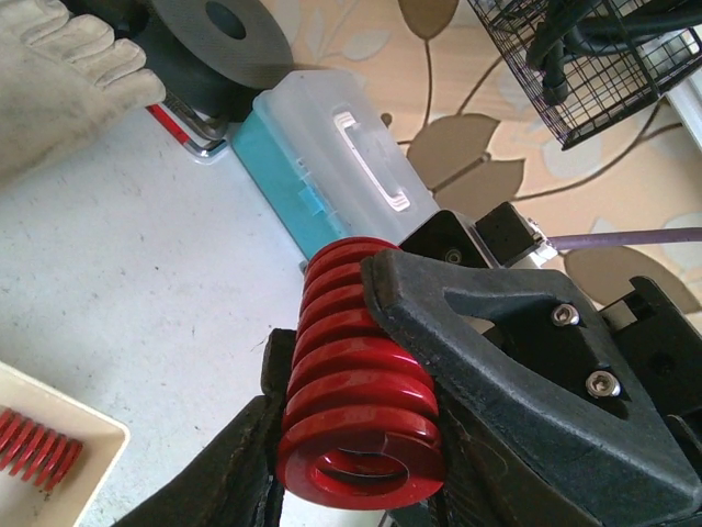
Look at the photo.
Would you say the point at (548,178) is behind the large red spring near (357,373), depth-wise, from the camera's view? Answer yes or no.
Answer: Yes.
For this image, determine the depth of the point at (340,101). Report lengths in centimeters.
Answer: 50.4 centimeters, roughly.
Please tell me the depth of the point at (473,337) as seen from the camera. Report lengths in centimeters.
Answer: Around 8.4 centimeters.
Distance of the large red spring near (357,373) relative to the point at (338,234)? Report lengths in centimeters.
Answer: About 42.4 centimeters, straight-line.
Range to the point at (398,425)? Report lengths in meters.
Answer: It's 0.072 meters away.
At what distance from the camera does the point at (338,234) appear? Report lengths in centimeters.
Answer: About 49.8 centimeters.
